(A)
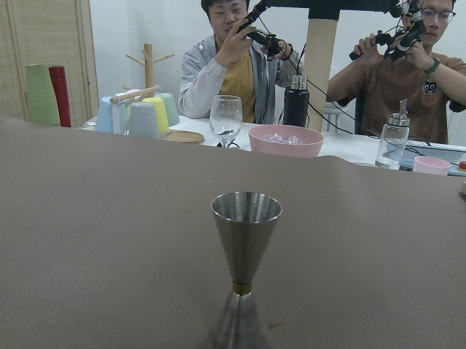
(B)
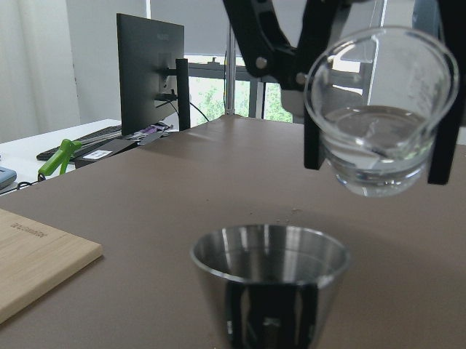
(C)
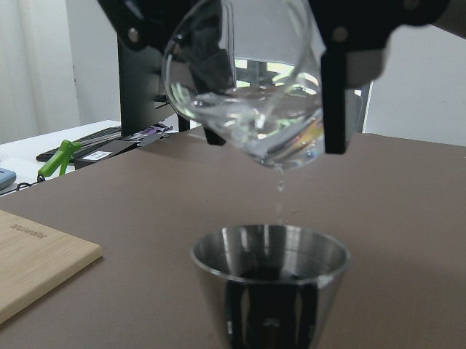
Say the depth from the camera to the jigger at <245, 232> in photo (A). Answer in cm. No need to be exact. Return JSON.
{"estimate_cm": 21}
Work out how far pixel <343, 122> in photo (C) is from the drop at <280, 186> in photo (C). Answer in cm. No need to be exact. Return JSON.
{"estimate_cm": 62}
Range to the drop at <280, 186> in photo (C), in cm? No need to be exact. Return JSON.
{"estimate_cm": 74}
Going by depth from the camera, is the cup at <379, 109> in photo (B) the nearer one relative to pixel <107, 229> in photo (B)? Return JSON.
{"estimate": true}
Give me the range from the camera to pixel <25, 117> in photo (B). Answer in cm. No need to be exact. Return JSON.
{"estimate_cm": 235}
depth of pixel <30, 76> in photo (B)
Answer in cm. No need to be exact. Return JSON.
{"estimate_cm": 230}
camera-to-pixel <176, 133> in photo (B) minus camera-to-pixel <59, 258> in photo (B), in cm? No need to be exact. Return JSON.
{"estimate_cm": 69}
